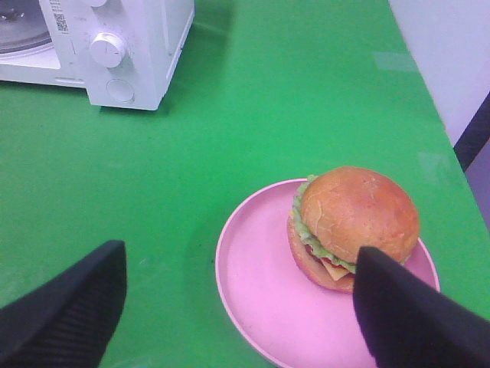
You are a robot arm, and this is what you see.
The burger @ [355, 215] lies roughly 21 cm from the fingertips.
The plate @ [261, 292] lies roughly 26 cm from the fingertips.
